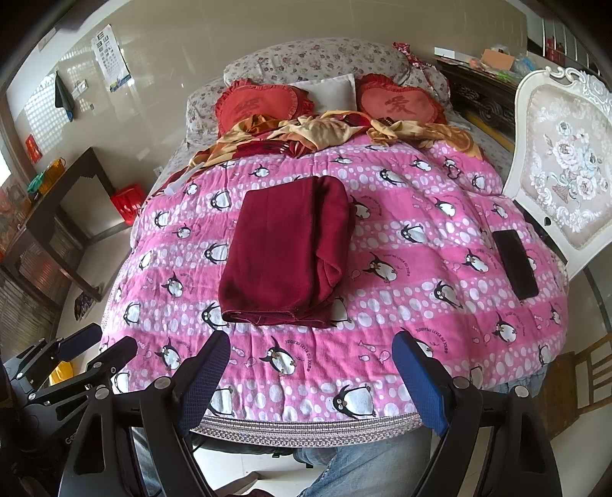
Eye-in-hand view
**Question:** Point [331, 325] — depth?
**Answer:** Seen from the camera, point [331, 325] lies at a depth of 332mm.

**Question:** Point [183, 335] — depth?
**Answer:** Seen from the camera, point [183, 335] lies at a depth of 347mm.

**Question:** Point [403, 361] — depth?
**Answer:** Seen from the camera, point [403, 361] lies at a depth of 105mm.

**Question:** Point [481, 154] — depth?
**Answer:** Seen from the camera, point [481, 154] lies at a depth of 506mm.

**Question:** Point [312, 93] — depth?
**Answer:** Seen from the camera, point [312, 93] lies at a depth of 749mm.

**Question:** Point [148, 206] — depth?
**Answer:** Seen from the camera, point [148, 206] lies at a depth of 531mm.

